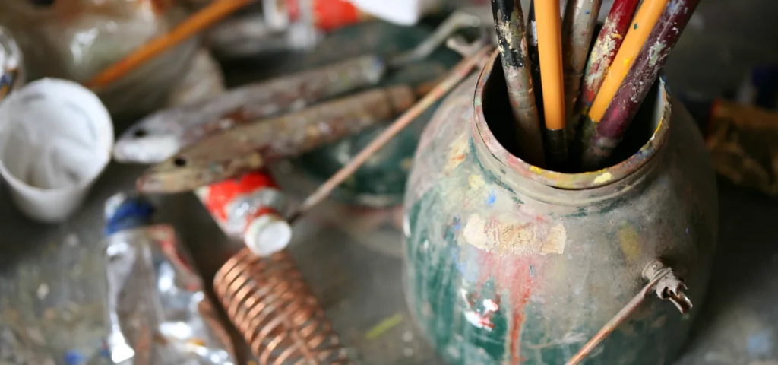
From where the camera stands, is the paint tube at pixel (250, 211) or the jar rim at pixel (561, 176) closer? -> jar rim
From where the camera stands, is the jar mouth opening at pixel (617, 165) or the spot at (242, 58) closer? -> jar mouth opening at pixel (617, 165)
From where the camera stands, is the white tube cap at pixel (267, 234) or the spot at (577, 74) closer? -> spot at (577, 74)
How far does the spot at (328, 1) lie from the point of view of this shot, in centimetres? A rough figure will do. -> 62
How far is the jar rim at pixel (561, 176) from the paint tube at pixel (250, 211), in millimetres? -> 174
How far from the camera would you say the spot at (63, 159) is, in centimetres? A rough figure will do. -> 56
